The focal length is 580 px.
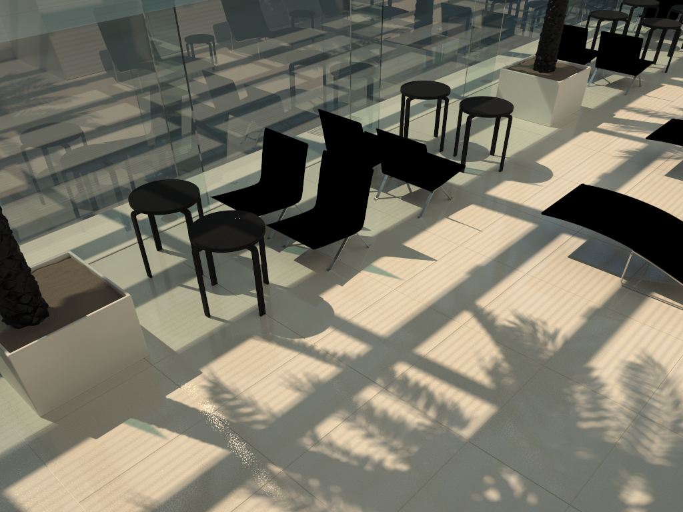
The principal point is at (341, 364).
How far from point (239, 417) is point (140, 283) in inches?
86.8

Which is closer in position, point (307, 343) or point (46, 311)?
point (46, 311)

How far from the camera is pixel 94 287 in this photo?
4.80 meters

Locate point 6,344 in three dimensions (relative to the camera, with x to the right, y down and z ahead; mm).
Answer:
(-2449, -145, 4249)

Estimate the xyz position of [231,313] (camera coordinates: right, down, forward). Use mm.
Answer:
(-1041, -480, 5519)

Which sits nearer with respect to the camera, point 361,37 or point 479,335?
point 479,335

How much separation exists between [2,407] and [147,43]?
3.62 meters

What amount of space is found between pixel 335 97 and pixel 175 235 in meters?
2.95

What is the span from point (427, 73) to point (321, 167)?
12.5ft

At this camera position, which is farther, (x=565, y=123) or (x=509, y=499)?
(x=565, y=123)

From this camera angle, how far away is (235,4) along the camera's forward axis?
6.02m

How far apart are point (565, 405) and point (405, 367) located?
1321 millimetres

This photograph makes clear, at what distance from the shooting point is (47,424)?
4506 millimetres

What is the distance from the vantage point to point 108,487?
407 cm

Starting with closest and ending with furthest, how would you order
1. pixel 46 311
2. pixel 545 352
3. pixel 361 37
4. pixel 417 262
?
pixel 46 311
pixel 545 352
pixel 417 262
pixel 361 37

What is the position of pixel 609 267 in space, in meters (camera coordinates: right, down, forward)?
(2.80, -1.01, 6.06)

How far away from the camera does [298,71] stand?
702 cm

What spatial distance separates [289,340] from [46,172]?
2.77 metres

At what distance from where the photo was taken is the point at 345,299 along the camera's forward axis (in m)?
5.68

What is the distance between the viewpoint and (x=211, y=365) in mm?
4993

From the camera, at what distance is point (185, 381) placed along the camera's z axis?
15.9ft

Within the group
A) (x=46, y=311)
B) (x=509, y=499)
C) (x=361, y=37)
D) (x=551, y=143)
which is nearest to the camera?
(x=509, y=499)

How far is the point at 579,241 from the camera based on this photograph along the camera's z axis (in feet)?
21.1
